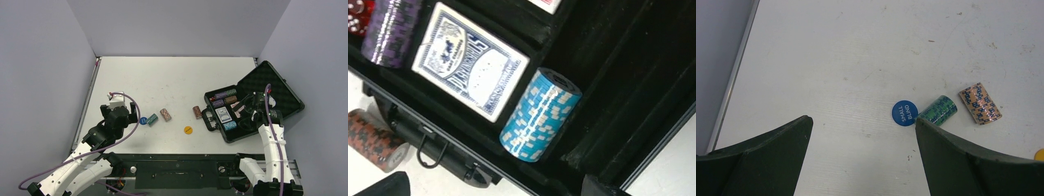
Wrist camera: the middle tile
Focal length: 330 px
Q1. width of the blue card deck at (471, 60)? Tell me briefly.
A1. 0.063 meters or so.

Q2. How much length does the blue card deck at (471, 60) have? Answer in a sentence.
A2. That's around 0.090 meters.

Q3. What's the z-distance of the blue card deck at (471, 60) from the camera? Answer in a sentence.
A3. I'd estimate 0.271 meters.

